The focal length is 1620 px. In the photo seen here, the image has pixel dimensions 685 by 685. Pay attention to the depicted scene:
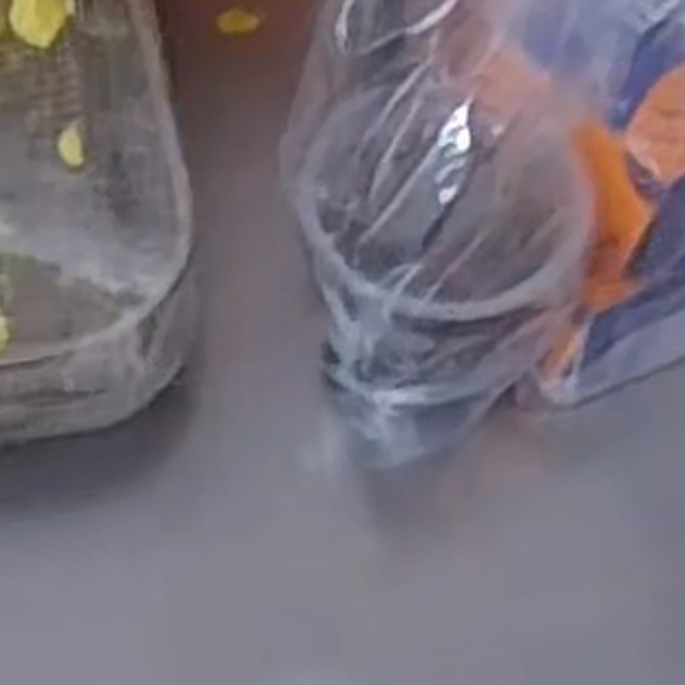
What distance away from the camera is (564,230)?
0.53m

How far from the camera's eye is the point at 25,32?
0.66 metres

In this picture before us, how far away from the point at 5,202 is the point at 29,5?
8.8 cm

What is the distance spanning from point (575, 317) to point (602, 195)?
0.05m

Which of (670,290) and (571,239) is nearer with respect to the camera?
(571,239)

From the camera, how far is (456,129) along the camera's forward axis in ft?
1.57

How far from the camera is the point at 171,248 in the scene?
21.43 inches

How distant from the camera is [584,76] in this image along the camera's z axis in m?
0.51

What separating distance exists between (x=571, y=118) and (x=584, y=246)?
0.147ft

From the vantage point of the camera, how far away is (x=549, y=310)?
52.8 cm

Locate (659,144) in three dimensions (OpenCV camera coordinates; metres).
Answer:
(0.100, -0.062, 0.530)

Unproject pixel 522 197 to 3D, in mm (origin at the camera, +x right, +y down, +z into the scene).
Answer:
(55, -44, 508)

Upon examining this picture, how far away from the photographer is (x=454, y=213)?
1.616 feet

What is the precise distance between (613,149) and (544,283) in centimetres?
4.7

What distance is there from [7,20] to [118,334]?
0.652 feet

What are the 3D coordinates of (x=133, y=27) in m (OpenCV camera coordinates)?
(-0.076, -0.114, 0.593)

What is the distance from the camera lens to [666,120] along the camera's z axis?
0.54 meters

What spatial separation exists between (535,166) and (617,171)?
3.5cm

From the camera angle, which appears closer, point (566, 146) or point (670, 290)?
point (566, 146)

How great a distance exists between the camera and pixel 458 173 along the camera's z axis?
1.586 feet
